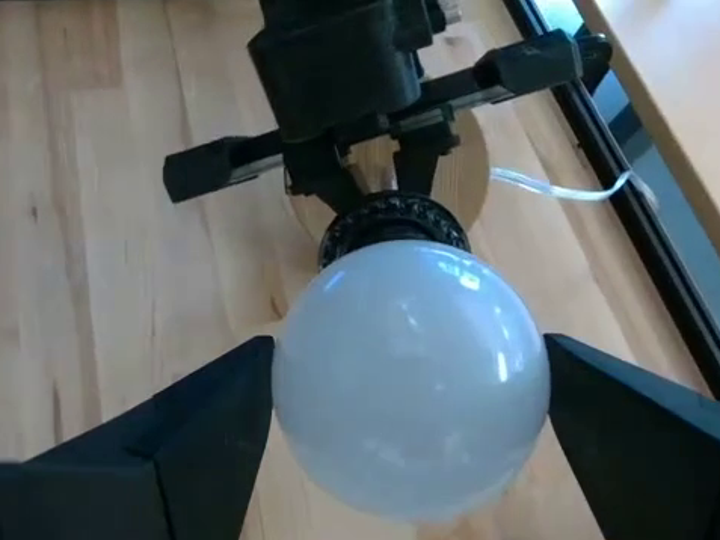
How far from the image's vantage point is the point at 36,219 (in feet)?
1.166

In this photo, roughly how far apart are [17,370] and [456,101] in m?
0.311

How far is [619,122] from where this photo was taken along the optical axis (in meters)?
0.530

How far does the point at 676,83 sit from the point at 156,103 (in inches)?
23.11

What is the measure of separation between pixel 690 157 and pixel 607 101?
11.0cm

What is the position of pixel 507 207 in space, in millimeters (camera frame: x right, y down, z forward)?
(132, -56, 437)

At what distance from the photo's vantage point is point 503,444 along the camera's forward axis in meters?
0.092

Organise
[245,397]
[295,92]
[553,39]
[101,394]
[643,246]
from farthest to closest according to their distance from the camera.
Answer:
[643,246] → [101,394] → [553,39] → [295,92] → [245,397]

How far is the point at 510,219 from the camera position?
43.3 centimetres

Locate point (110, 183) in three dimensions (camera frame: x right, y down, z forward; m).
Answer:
(-0.192, -0.067, 0.378)

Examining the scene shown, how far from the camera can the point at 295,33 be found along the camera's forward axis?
14.9 centimetres

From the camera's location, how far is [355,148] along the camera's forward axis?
21.9 centimetres

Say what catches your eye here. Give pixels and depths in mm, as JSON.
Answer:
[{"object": "white lightbulb", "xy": [411, 382], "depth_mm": 91}]

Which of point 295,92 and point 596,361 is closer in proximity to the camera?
point 596,361

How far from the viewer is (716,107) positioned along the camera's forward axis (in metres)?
0.577

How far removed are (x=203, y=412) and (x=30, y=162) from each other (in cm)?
39.3

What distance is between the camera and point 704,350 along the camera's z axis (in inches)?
15.71

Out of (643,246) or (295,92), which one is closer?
(295,92)
